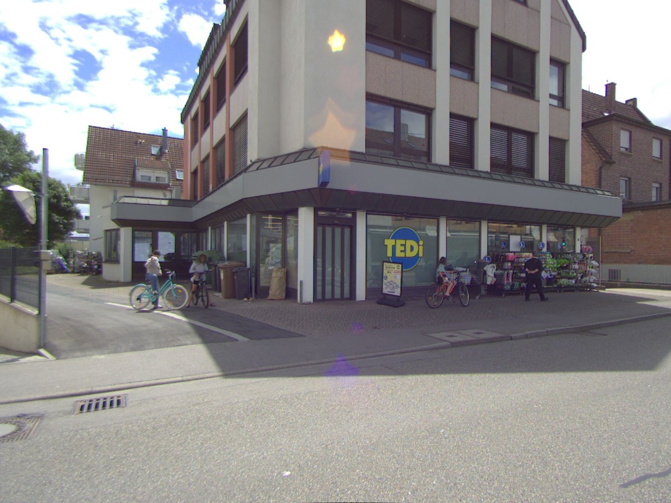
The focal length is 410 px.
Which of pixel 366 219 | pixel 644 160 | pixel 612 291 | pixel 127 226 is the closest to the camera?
pixel 366 219

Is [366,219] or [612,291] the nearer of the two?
[366,219]

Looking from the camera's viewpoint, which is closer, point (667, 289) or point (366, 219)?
point (366, 219)

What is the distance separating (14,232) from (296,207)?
4309cm

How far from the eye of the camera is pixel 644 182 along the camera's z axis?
2711 centimetres

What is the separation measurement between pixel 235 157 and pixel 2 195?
35.6 meters

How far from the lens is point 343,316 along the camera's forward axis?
31.3ft

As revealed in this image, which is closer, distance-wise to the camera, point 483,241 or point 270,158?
point 270,158

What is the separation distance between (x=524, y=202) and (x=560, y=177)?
4134 millimetres

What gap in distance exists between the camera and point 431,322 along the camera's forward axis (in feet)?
29.8

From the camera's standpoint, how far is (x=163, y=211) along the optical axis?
67.9 ft

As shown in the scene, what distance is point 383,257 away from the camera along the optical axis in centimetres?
1134

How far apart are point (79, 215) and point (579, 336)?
43364 millimetres

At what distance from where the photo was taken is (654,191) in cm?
2808

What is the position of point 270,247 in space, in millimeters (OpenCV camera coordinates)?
(-1971, -121, 12655)

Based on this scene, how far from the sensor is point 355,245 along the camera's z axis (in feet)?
39.3

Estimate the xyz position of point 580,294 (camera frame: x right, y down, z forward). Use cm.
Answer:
(867, 145, 1425)

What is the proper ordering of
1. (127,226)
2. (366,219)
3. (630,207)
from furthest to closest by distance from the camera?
1. (630,207)
2. (127,226)
3. (366,219)

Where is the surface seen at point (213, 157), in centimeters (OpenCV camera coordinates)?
(-548, -405, 1893)

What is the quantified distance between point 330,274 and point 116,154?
33.5 m

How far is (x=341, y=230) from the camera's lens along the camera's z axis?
1189cm

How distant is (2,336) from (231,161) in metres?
9.20

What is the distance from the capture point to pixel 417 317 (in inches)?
381
